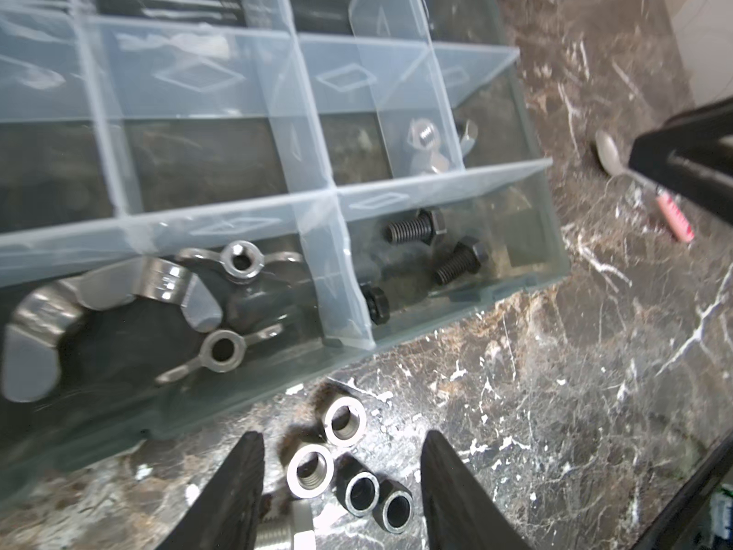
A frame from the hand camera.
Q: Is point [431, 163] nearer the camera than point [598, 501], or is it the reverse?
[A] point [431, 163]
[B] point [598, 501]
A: [A] point [431, 163]
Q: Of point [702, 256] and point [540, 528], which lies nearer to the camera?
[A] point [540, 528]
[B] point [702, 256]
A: [A] point [540, 528]
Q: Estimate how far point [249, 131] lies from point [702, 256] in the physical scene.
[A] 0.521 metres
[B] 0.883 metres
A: [A] 0.521 metres
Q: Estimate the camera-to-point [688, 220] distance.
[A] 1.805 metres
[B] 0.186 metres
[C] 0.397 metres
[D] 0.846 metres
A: [C] 0.397 metres
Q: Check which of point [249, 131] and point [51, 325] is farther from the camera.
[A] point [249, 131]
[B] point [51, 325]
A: [A] point [249, 131]
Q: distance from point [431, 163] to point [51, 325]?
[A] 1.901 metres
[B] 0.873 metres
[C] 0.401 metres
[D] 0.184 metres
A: [D] 0.184 metres
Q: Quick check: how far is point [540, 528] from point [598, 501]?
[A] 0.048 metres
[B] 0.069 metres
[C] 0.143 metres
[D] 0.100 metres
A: [B] 0.069 metres
